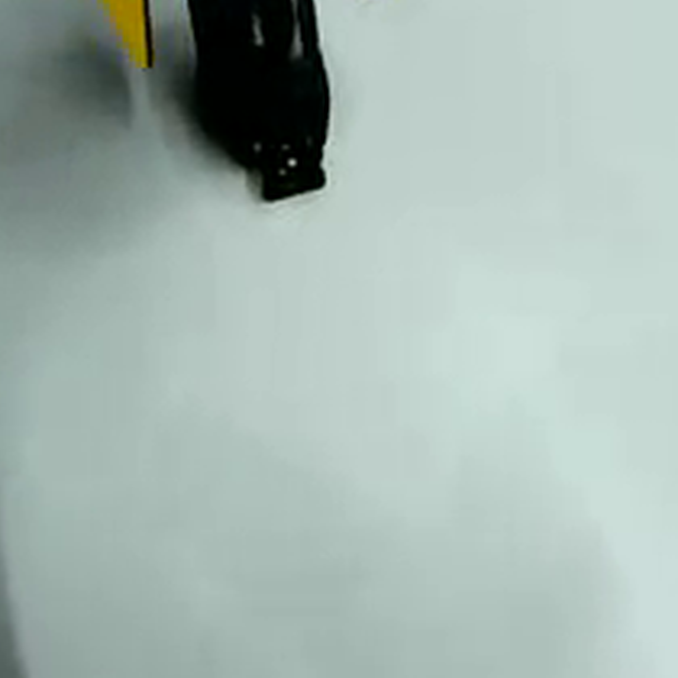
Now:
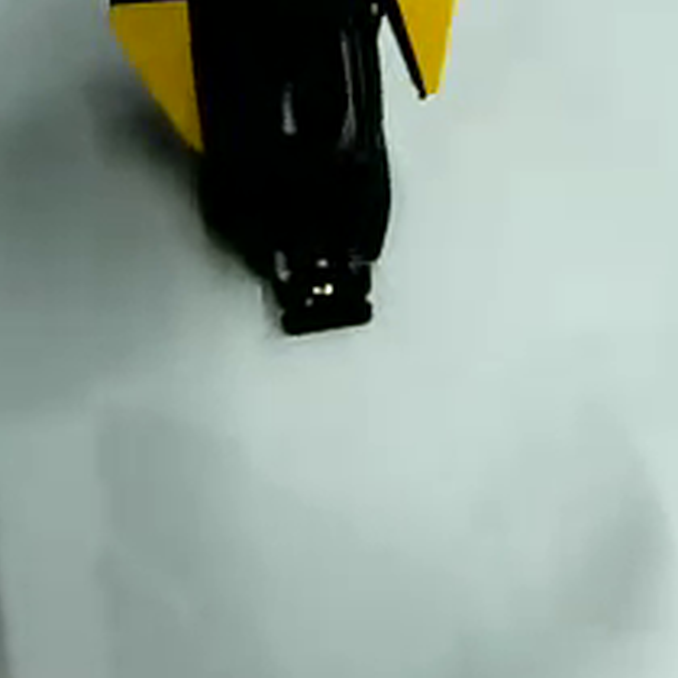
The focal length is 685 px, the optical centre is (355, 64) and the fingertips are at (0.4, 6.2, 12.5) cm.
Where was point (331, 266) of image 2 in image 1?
[292, 147]
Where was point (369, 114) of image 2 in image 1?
[311, 40]
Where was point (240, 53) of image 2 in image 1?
out of view
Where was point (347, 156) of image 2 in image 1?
[298, 64]
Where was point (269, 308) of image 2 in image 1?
[248, 184]
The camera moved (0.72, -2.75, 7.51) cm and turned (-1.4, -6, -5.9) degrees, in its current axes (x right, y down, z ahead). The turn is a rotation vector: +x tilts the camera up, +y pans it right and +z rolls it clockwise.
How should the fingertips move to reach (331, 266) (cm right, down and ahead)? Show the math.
Same point in image 1: (292, 147)
Lens distortion: small
With the camera's turn undone = (292, 147) rotated by (1.4, 6, 5.9) degrees = (357, 127)
Shift in y = 127 − 266 = -139 px
Pixels from centre = 127 − 64 = 63 px
Depth = (focal length × move down − pixels from centre × move ahead) / shift = (685 × (-2.75) − 63 × 7.51) / (-139) = (-1883.75 − 473.13) / (-139) = -2356.88 / (-139) = 17.0 cm
Right of the camera ≈ -0.6 cm
Down from the camera ≈ 5.2 cm
Offset = (right, down, depth) − fingertips = (-0.6, 5.2, 17.0) − (0.4, 6.2, 12.5) = (-1.0, -1.0, 4.5) cm
If I closed now, would that point be between the fingertips? no
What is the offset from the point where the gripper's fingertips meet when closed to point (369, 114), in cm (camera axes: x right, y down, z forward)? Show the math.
Same point in image 1: (311, 40)
Lens distortion: small
With the camera's turn undone = (311, 40) rotated by (1.4, 6, 5.9) degrees = (386, 23)
Shift in y = 23 − 114 = -91 px
Pixels from centre = 23 − 64 = -41 px
Depth = (focal length × move down − pixels from centre × move ahead) / shift = (685 × (-2.75) − (-41) × 7.51) / (-91) = (-1883.75 − (-307.91)) / (-91) = -1575.84 / (-91) = 17.3 cm
Right of the camera = (x − centre x) × depth / focal length = (369 − 355) × 17.3 / 685 = 0.4 cm
Down from the camera = (y − centre y) × depth / focal length = (114 − 64) × 17.3 / 685 = 1.3 cm
Offset = (right, down, depth) − fingertips = (0.4, 1.3, 17.3) − (0.4, 6.2, 12.5) = (0.0, -4.9, 4.8) cm
If I closed now, would that point be between the fingertips? no
